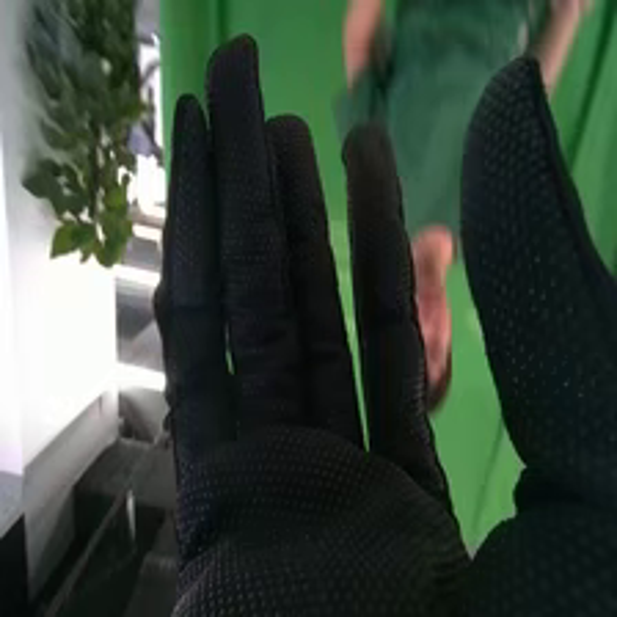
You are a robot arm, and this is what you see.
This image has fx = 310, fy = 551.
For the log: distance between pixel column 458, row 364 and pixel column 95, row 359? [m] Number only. 3.24
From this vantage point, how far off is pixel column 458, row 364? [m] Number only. 1.19
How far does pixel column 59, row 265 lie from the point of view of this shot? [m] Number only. 2.49
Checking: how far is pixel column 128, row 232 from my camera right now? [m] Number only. 2.53
